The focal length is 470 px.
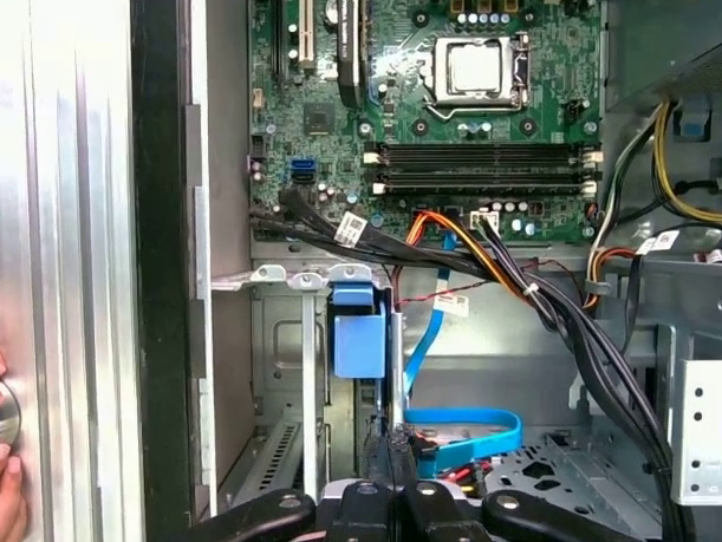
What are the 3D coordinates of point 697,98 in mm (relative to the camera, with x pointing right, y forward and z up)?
(219, 303, 112)

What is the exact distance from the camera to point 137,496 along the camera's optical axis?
14.44 inches

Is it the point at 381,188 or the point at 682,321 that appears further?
the point at 381,188

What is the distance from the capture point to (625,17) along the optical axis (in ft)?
1.009

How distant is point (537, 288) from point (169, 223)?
204 millimetres

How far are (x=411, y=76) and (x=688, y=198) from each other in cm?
21.6

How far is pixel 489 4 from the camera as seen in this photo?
0.319 metres

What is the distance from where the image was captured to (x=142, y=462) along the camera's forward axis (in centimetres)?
18.2

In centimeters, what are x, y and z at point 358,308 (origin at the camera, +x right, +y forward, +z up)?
(-0.1, 19.7, -1.6)

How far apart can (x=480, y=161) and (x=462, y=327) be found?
0.122m

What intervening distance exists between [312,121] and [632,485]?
1.020 ft

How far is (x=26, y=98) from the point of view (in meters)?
0.350

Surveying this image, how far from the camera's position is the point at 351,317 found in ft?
0.638

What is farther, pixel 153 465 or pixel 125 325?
pixel 125 325

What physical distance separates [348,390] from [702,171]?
0.308 meters

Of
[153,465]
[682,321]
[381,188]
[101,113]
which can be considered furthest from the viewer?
[101,113]

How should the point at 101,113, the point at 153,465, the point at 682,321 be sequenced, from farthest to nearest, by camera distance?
the point at 101,113
the point at 682,321
the point at 153,465

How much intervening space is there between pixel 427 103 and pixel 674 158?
182 mm

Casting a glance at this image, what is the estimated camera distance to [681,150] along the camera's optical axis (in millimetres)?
333

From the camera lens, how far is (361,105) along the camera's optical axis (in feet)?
1.009

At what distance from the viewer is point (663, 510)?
216 mm

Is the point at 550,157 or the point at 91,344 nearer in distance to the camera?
the point at 550,157

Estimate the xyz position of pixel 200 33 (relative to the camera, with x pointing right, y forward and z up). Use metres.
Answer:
(-0.062, 0.179, 0.092)
